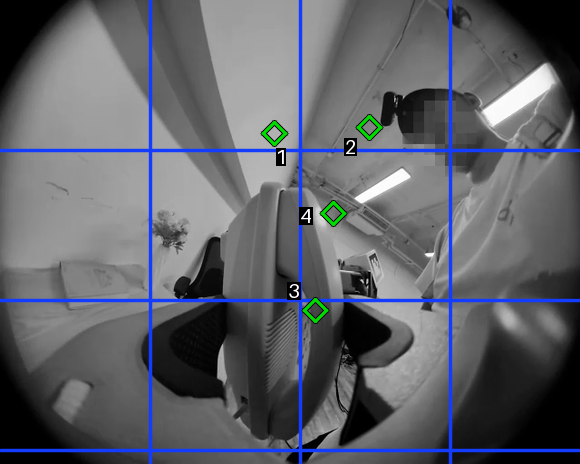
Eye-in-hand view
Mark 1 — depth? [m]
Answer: 0.891
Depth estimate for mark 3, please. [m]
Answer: 0.061
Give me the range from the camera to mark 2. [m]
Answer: 1.578
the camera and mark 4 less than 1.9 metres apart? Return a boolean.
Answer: false
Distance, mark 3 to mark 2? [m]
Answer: 2.484
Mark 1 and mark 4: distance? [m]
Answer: 3.308
